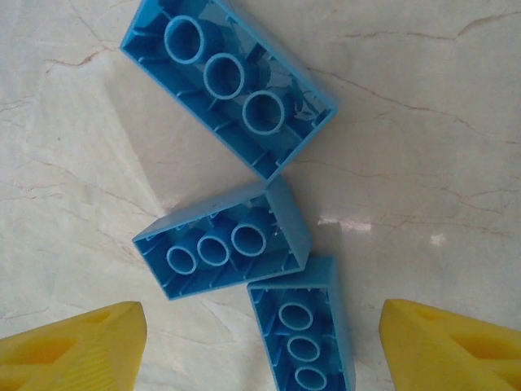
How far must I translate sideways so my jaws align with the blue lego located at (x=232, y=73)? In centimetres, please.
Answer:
1.0 cm left, roughly.
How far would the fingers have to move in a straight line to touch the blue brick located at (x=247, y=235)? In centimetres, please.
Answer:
My estimate: 3.4 cm.
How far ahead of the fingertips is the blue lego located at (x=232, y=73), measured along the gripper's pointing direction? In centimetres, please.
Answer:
Something like 4.8 cm.
